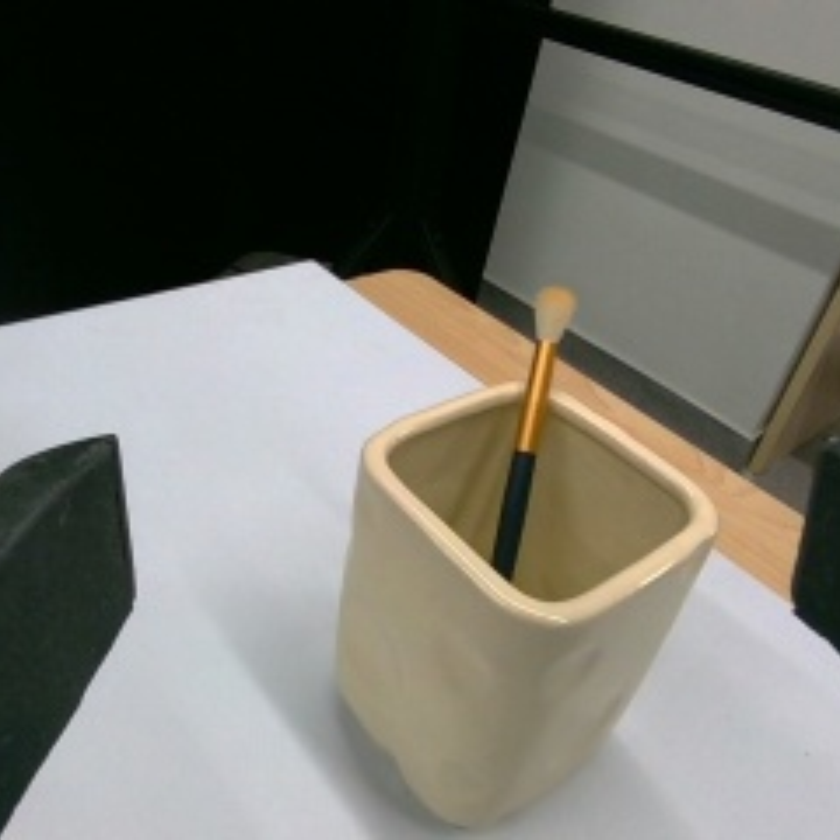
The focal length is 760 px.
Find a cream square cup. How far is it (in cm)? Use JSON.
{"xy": [495, 666], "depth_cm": 18.0}
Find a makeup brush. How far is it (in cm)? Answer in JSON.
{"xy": [554, 299], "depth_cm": 23.6}
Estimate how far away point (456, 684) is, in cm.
19.3
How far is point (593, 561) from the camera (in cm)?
25.2
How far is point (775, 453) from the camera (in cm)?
145.7
